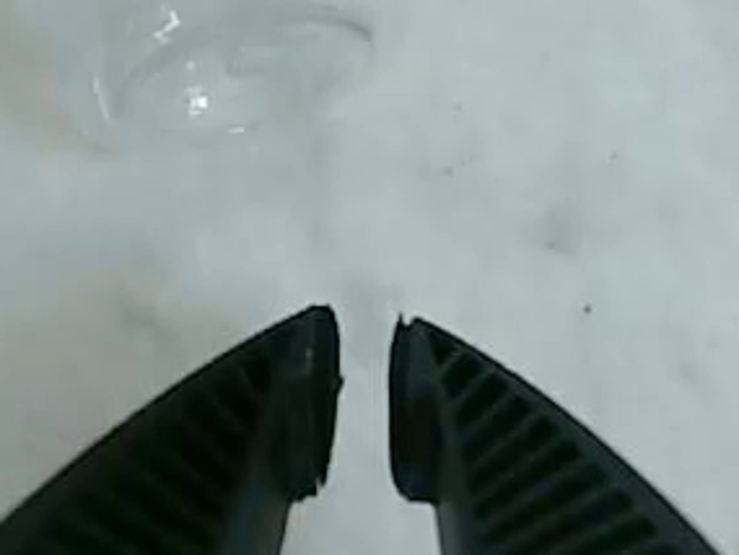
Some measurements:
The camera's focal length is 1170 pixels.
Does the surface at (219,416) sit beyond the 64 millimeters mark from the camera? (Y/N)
Y.
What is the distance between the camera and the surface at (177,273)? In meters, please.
0.168 meters.
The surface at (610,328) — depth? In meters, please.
0.171 meters.
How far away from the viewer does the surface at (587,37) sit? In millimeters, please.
184 millimeters.
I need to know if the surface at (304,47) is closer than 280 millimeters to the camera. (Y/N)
Y.
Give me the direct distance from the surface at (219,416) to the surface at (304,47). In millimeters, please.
76 millimeters.
